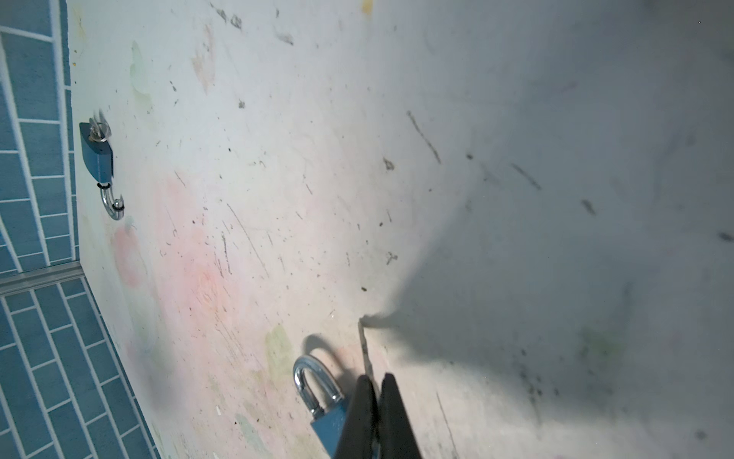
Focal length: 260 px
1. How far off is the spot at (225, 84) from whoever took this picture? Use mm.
about 135 mm
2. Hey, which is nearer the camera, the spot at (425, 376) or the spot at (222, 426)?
the spot at (425, 376)
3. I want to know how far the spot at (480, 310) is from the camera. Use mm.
about 84 mm
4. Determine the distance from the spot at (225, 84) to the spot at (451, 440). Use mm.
about 188 mm
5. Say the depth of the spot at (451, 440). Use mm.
about 102 mm
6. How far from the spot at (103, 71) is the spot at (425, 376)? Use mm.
about 353 mm
